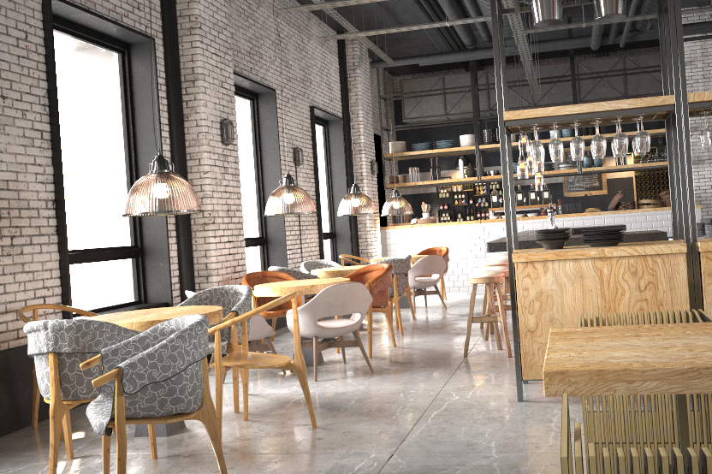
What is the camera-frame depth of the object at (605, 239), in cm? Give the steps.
Edges: (582, 239), (623, 239)
True span across the view ≈ 28.7 cm
Apparent span = 623 - 582 = 41 px
Focal length ≈ 760 px
Depth = focal length × true span / apparent span = 760 × 28.7 / 41 = 532.0 cm
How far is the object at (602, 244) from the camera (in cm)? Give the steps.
Edges: (584, 243), (618, 244)
True span across the view ≈ 24.5 cm
Apparent span = √((618 - 584)² + (244 - 243)²) = 34 px
Depth = focal length × true span / apparent span = 760 × 24.5 / 34 = 547.6 cm
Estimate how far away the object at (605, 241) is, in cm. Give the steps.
Edges: (583, 241), (622, 240)
True span across the view ≈ 27.9 cm
Apparent span = √((622 - 583)² + (241 - 240)²) = 39 px
Depth = focal length × true span / apparent span = 760 × 27.9 / 39 = 543.7 cm
